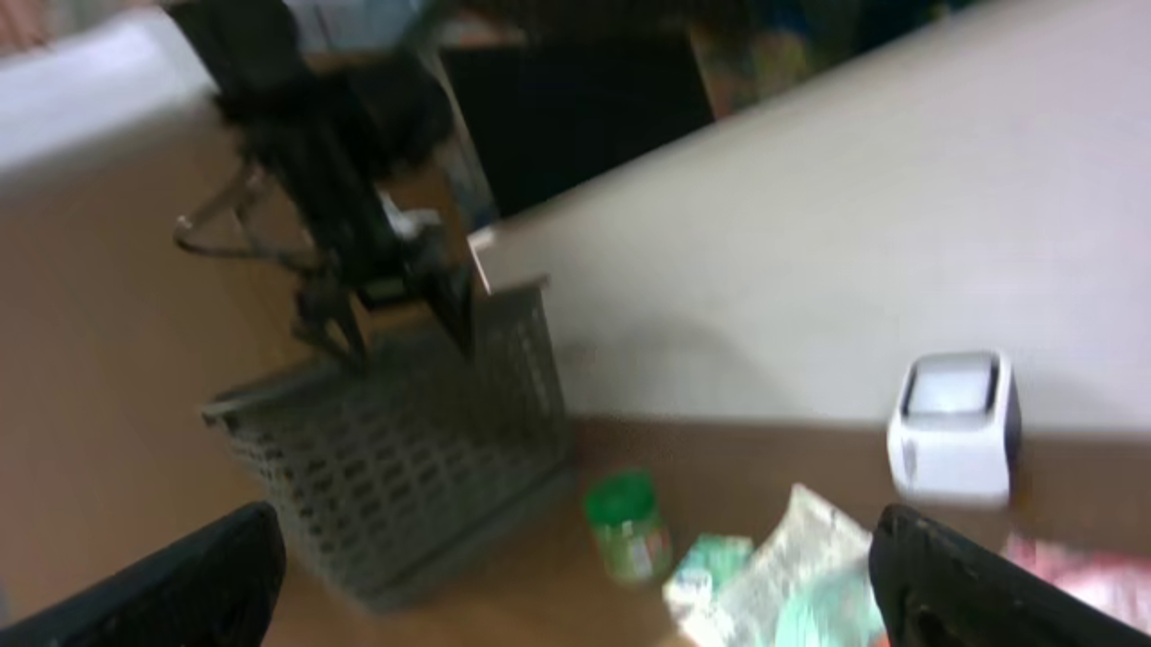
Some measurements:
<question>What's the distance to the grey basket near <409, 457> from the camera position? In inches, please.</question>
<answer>about 25.3 in</answer>
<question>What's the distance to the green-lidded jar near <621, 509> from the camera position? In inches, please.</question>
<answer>about 20.8 in</answer>
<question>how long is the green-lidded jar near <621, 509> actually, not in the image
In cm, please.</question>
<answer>about 9.7 cm</answer>
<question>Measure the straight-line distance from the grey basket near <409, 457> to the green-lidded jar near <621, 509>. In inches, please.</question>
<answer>about 9.9 in</answer>
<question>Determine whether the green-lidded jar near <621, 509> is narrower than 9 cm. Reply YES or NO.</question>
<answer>YES</answer>
